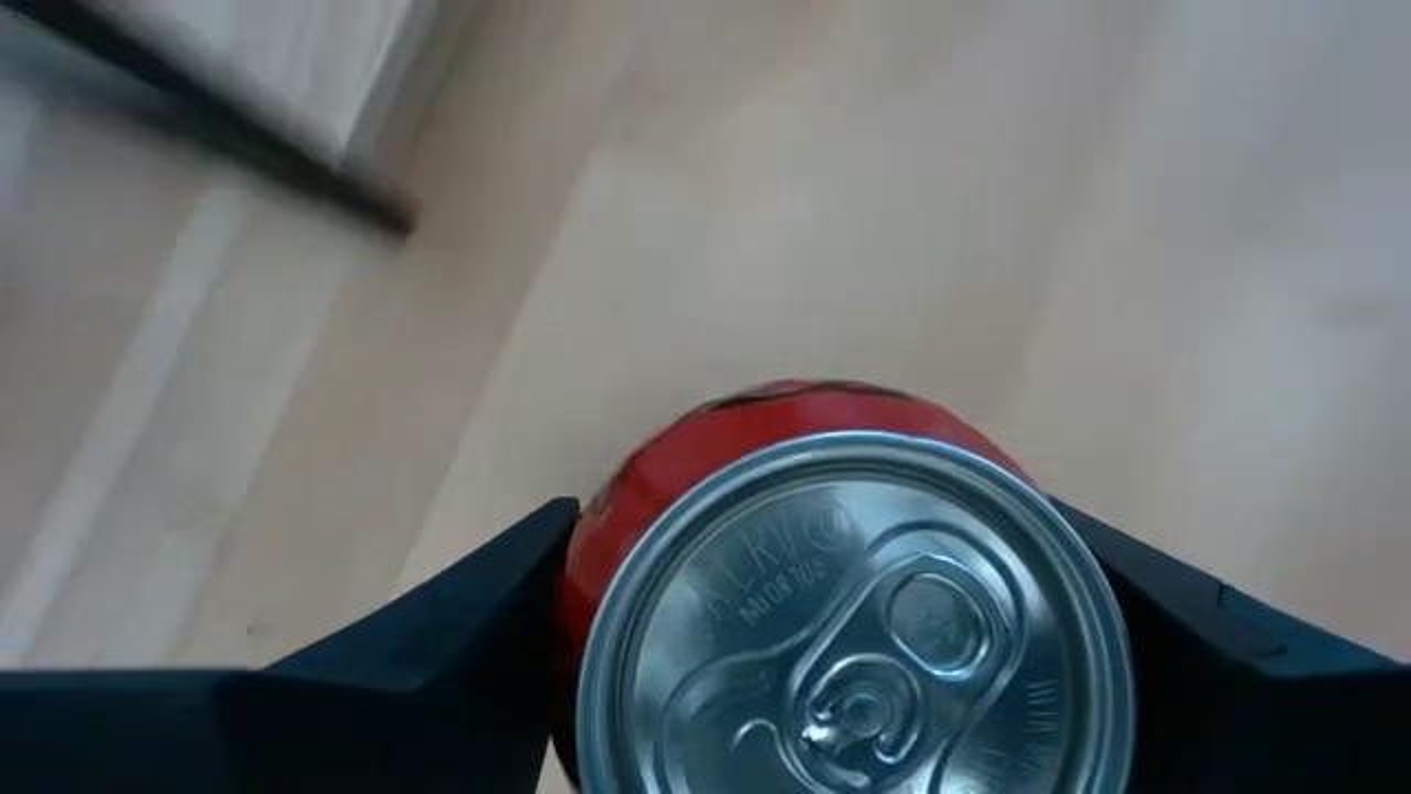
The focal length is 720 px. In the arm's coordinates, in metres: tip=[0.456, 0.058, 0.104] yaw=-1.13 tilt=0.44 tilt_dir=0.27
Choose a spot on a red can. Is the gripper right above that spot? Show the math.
Red can: pixel (757, 428)
Spot straight below the gripper: (777, 529)
Offset right in the picture ≈ -0.007 m
Offset up in the picture ≈ 0.015 m
Picture right, in the arm's axes = (cos(yaw), sin(yaw)) = (cos(-1.13), sin(-1.13)) = (0.427, -0.904)
Picture up, in the arm's axes = (-sin(yaw), cos(yaw)) = (0.904, 0.427)
Move = offset right · picture right + offset up · picture up = -0.007 · (0.427, -0.904) + 0.015 · (0.904, 0.427) = (0.011, 0.013) m
New position = tip + move = (0.456, 0.058) + (0.011, 0.013) = (0.467, 0.071) m
Distance to move = √(0.011² + 0.013²) = 0.017 m
Lined up (within 0.02 m)? 0.017 < 0.02, so yes
